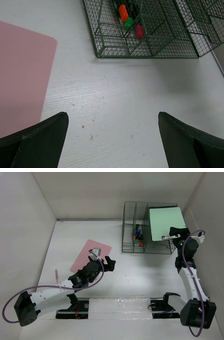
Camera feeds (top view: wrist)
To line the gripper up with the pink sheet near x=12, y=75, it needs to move 186 mm to the left.
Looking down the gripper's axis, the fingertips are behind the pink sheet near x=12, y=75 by 130 mm.
